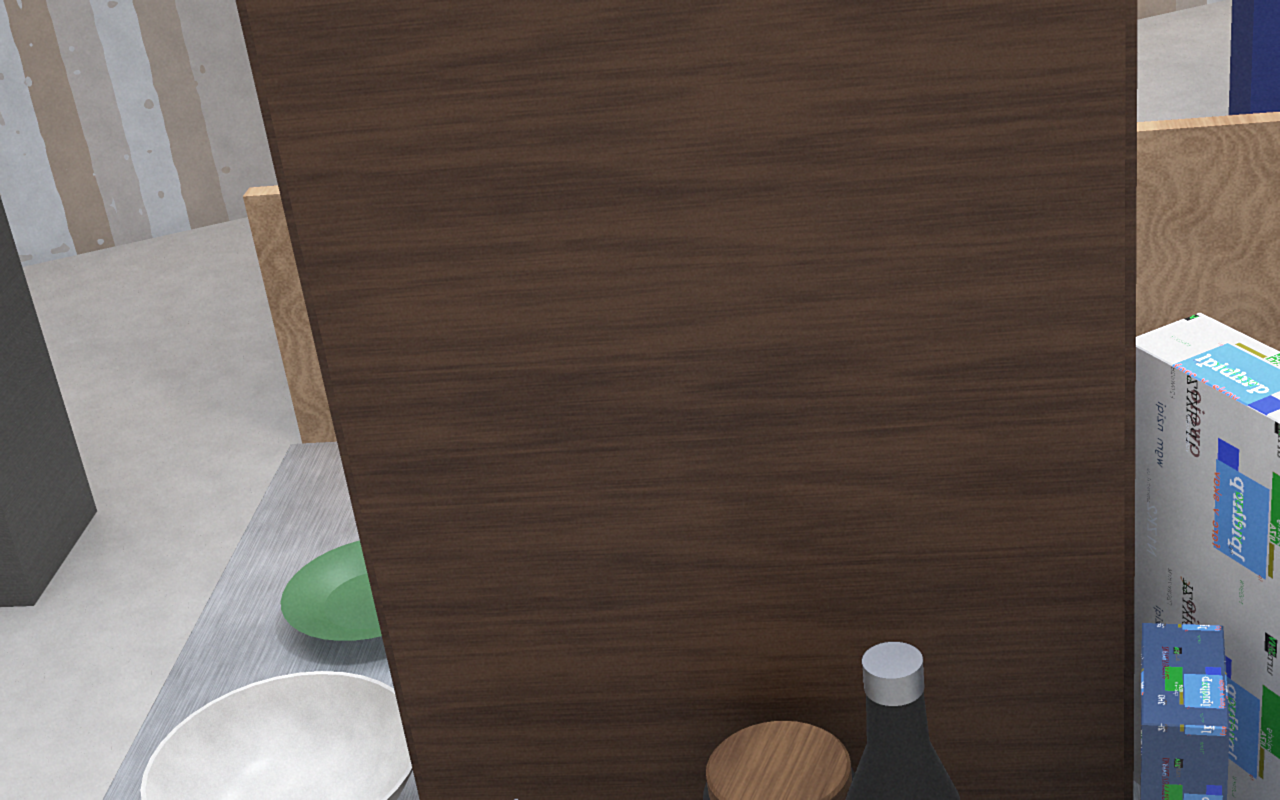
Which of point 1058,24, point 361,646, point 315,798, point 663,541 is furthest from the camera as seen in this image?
point 361,646

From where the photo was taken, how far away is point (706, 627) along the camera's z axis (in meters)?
1.09

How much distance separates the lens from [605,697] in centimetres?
112.0

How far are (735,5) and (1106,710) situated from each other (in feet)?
1.54

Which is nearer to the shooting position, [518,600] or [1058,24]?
[1058,24]

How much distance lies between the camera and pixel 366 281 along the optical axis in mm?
998

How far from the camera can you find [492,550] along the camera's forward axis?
3.529ft

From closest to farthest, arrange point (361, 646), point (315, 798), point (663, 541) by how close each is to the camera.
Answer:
1. point (663, 541)
2. point (315, 798)
3. point (361, 646)

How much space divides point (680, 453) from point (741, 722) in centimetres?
18.9

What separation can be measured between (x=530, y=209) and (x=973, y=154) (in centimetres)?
22.6

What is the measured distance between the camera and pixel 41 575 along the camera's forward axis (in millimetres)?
3102

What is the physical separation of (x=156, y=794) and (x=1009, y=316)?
63.4 cm

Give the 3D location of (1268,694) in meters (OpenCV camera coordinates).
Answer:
(0.341, 0.160, 1.021)

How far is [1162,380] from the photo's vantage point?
101.6cm

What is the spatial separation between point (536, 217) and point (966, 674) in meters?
0.37

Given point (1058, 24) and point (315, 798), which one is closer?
point (1058, 24)

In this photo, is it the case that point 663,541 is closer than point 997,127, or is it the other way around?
point 997,127

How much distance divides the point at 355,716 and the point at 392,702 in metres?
0.04

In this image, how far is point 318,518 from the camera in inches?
62.03

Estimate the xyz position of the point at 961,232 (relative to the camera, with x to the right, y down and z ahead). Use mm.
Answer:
(163, -85, 952)

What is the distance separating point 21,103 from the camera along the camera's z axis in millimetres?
4212

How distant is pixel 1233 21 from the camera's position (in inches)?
146.03

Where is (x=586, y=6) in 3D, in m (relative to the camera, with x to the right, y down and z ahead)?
(-0.026, -0.191, 0.913)
